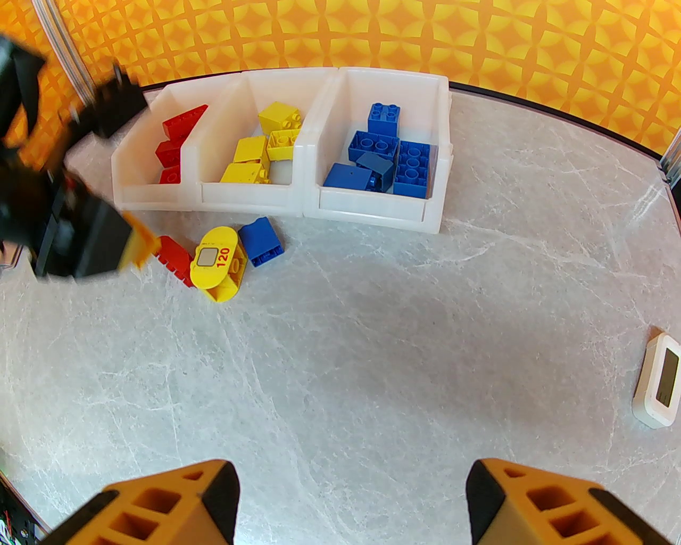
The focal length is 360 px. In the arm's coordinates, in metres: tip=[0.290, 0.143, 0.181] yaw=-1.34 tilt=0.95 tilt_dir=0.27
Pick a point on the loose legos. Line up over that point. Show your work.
Loose legos: pixel (217, 264)
Where the gripper would land: (358, 463)
Error right in the image ≈ -0.118 m
Error up in the image ≈ 0.158 m
Image right, in the arm's axes = (cos(yaw), sin(yaw)) = (cos(-1.34), sin(-1.34)) = (0.229, -0.973)
Image up, in the arm's axes = (-sin(yaw), cos(yaw)) = (0.973, 0.229)
Move = error right × image right + error up × image up = -0.118 × (0.229, -0.973) + 0.158 × (0.973, 0.229) = (0.127, 0.151) m
Target = tip + move = (0.290, 0.143) + (0.127, 0.151) = (0.417, 0.294) m
Length of the move = √(0.127² + 0.151²) = 0.197 m
Lined up already (within 0.02 m)? 0.197 ≥ 0.02, so no
